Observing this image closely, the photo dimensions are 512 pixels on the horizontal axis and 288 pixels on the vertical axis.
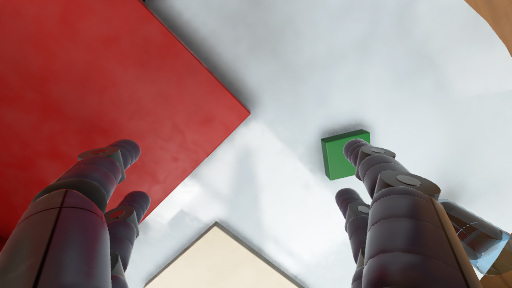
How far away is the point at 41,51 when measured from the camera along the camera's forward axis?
226mm

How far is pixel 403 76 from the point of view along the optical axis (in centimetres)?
28.4

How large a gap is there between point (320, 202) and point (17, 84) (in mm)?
475

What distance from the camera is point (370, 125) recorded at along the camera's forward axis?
12.05 inches

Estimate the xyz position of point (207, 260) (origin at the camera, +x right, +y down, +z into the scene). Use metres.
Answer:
(-0.094, 0.226, 0.362)

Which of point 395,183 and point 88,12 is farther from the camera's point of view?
point 88,12

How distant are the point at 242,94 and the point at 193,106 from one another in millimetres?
74

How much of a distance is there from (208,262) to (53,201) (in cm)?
37.0

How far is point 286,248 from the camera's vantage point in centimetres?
38.0

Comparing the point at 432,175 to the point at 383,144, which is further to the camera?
the point at 432,175

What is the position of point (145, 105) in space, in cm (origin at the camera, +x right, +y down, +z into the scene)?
(-14.9, -5.2, 25.1)

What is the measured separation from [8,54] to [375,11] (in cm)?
47.0

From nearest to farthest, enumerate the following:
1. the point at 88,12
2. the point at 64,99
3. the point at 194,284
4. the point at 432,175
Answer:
the point at 88,12 < the point at 64,99 < the point at 432,175 < the point at 194,284

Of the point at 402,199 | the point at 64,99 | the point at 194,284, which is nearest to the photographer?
the point at 402,199

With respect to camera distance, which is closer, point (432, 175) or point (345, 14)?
point (345, 14)

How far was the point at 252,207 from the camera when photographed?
345 mm

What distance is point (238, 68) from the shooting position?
0.270 meters

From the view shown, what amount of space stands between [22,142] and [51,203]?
1.070 feet

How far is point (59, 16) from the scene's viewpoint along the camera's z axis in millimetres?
216

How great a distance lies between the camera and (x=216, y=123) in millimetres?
263

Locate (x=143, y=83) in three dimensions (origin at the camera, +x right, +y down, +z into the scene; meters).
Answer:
(-0.146, -0.079, 0.242)

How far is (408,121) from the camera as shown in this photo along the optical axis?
30.7 centimetres
